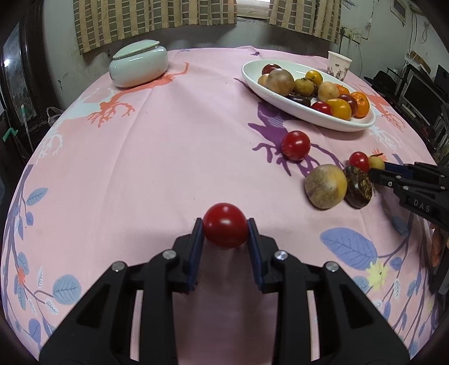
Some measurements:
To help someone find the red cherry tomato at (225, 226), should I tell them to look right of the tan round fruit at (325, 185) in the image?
No
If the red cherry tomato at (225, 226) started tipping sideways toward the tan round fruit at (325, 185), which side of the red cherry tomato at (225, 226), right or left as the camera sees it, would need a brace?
Right
